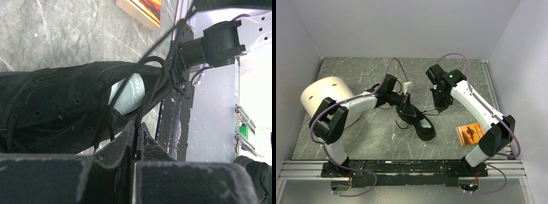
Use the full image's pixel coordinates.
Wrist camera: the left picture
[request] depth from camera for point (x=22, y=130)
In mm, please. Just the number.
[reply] 137
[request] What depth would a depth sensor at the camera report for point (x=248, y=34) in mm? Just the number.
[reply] 328
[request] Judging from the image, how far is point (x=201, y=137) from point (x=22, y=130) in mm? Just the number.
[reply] 460
